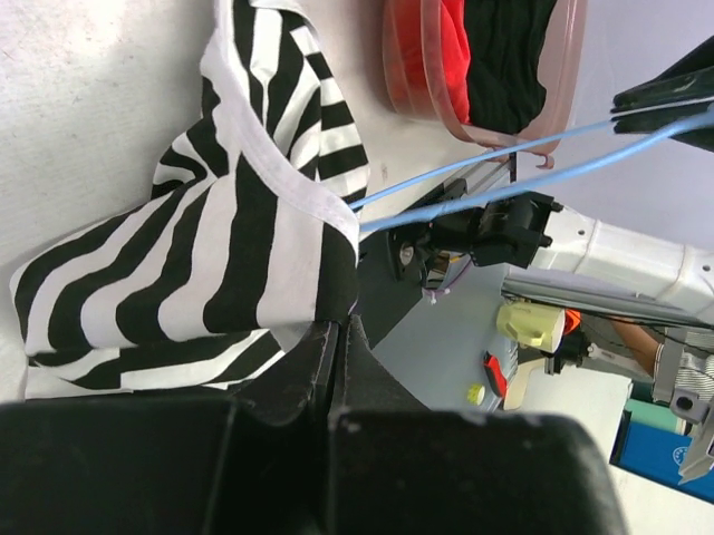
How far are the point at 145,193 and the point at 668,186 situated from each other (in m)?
0.734

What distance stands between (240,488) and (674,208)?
0.823 meters

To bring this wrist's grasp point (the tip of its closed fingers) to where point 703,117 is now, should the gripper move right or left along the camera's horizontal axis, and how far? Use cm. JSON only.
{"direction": "right", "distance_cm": 15.3}

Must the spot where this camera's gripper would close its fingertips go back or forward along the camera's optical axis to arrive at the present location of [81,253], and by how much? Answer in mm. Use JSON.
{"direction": "forward", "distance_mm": 90}

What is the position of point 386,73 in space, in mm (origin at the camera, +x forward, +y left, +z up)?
(401, -29, 184)

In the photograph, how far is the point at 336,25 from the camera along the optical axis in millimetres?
390

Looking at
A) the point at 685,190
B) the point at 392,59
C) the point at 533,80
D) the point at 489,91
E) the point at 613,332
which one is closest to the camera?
the point at 392,59

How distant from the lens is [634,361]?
4.470 feet

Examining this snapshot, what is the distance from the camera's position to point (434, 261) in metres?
0.609

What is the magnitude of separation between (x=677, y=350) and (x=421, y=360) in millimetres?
511

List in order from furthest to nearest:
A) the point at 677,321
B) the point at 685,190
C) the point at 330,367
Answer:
the point at 677,321
the point at 685,190
the point at 330,367

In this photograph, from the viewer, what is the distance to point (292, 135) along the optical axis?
318 millimetres

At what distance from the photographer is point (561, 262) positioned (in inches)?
19.02

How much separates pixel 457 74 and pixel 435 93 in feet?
0.075

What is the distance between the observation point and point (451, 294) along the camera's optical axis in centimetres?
68.4

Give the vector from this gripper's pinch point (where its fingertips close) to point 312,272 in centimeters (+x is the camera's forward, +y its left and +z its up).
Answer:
(1.2, 1.0, 1.7)

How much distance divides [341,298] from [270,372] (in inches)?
2.39

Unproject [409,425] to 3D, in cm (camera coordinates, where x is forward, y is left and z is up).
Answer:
(3.2, -0.4, -1.1)

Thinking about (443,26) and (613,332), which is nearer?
(443,26)

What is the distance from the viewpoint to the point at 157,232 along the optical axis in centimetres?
24.3

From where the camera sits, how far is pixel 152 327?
209mm

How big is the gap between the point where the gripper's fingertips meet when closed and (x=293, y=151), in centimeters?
19.3

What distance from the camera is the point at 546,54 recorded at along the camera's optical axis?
1.959 feet

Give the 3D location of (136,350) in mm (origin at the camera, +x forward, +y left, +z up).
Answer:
(249, 124, -45)

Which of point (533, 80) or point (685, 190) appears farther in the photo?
point (685, 190)

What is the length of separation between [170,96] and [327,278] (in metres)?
0.204

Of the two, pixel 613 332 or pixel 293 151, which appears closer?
pixel 293 151
